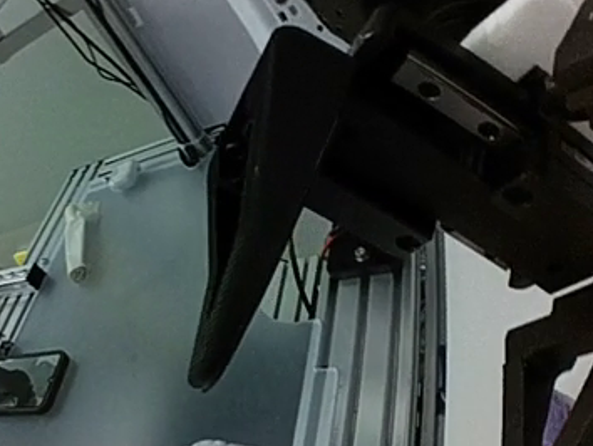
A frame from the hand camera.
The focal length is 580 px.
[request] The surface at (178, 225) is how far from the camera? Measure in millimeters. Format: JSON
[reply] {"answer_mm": 692}
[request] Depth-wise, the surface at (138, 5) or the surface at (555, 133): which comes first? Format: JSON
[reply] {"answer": "surface at (555, 133)"}
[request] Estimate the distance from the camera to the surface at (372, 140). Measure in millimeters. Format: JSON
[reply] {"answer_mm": 160}
